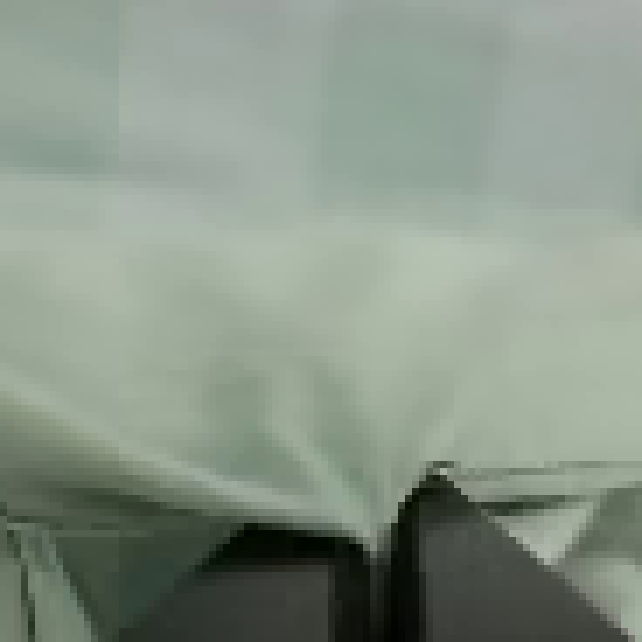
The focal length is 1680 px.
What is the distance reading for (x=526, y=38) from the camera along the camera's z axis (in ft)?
0.988

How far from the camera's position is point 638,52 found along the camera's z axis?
316 mm

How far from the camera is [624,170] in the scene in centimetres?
31.8

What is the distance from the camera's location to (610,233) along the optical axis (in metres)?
0.317

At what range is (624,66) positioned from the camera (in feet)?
1.032

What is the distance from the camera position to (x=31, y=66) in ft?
0.828

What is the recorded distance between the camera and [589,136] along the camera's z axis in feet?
1.022

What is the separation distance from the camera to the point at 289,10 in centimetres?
27.4
